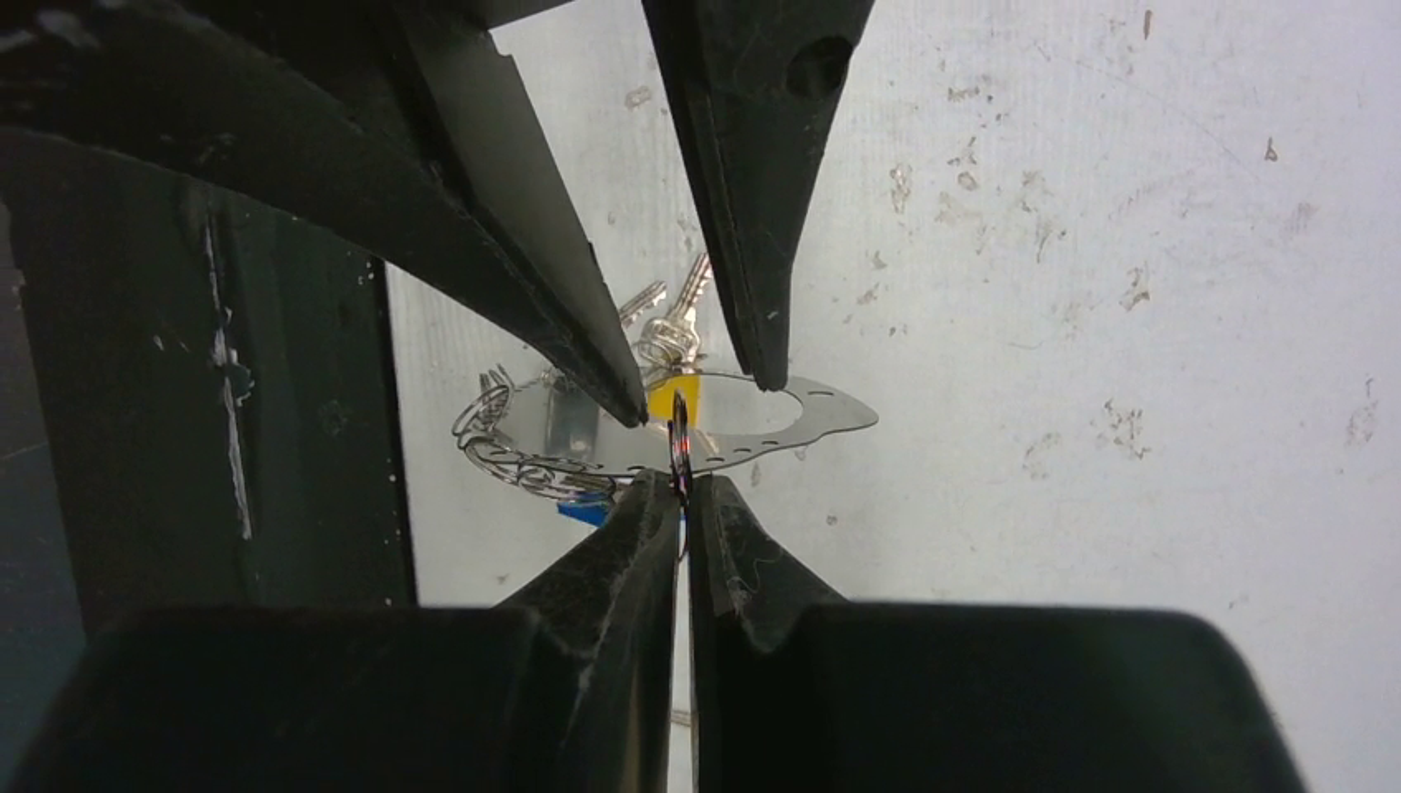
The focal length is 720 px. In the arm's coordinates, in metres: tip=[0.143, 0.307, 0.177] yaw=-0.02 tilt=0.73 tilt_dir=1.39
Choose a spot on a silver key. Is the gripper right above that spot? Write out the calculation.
Silver key: at (668, 346)
Where the gripper would land: (632, 374)
Gap right in the image ≈ 0.016 m
Gap up in the image ≈ 0.012 m
Image right, in the arm's axes = (cos(yaw), sin(yaw)) = (cos(-0.02), sin(-0.02)) = (1.000, -0.020)
Image up, in the arm's axes = (-sin(yaw), cos(yaw)) = (0.020, 1.000)
Move = gap right × image right + gap up × image up = 0.016 × (1.000, -0.020) + 0.012 × (0.020, 1.000) = (0.016, 0.012) m
Goal = tip + move = (0.143, 0.307) + (0.016, 0.012) = (0.159, 0.319) m
Length of the move = √(0.016² + 0.012²) = 0.02000 m
Lined up (within 0.02 m)? 0.02000 ≥ 0.02, so no
